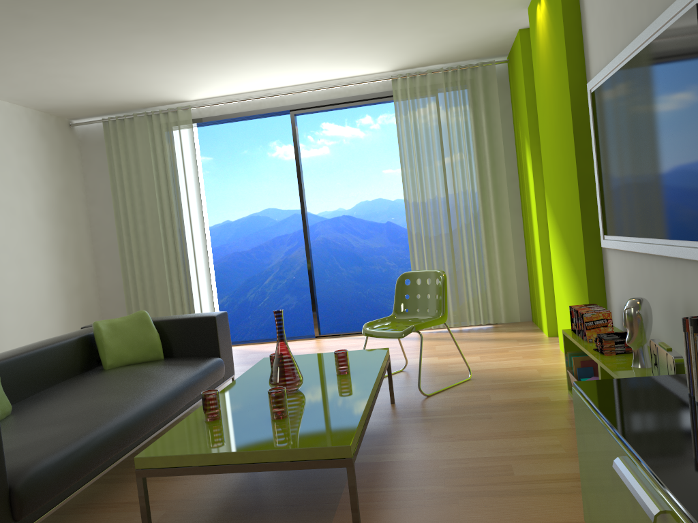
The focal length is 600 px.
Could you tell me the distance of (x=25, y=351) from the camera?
11.1ft

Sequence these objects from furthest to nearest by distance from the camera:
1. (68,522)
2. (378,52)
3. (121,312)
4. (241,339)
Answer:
(241,339), (121,312), (378,52), (68,522)

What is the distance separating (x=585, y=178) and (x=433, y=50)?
2.41 metres

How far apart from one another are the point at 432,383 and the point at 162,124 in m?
4.09

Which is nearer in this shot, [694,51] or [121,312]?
[694,51]

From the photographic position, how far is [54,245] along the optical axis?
6.07 metres

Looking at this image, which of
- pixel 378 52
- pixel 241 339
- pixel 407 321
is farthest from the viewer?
pixel 241 339

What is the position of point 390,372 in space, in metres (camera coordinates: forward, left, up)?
(3.73, -0.26, -0.68)

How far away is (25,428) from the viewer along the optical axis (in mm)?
2689

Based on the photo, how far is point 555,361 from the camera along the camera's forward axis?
4360mm

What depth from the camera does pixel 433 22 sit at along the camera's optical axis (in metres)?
4.70

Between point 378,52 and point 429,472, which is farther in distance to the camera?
point 378,52

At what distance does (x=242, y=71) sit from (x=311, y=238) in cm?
722

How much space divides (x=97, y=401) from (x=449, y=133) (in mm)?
4167

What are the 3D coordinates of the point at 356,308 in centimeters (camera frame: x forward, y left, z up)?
(1262, -16, -97)

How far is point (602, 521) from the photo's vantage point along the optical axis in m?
1.52

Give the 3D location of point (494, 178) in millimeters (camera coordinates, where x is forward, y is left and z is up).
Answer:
(5936, -1429, 813)

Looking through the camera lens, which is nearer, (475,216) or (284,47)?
(284,47)

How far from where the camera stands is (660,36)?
2.31 metres

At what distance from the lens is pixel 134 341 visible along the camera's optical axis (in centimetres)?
399

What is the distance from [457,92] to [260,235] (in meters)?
7.19

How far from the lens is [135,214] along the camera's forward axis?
6518mm

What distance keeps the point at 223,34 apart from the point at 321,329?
28.8 feet
